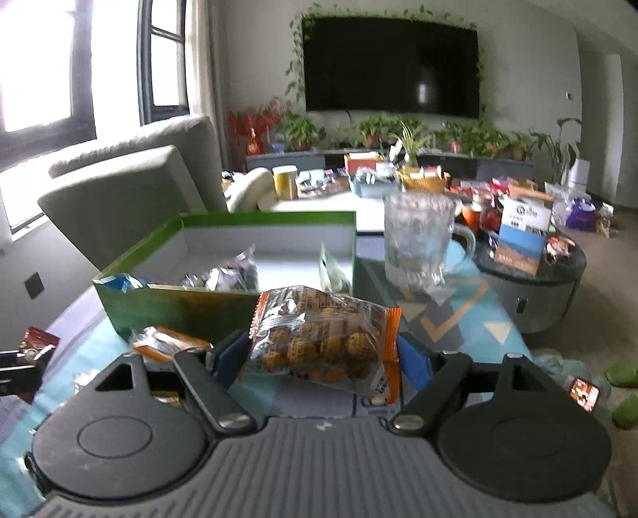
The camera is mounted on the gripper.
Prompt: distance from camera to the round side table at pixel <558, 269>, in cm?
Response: approximately 68.2cm

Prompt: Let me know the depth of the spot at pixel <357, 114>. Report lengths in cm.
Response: approximately 229.3cm

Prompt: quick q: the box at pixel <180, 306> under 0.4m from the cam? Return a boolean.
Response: true

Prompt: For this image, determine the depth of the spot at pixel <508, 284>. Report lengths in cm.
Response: approximately 69.7cm

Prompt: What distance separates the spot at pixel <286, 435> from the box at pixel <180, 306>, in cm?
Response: approximately 22.1cm

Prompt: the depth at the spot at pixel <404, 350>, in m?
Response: approximately 0.119m

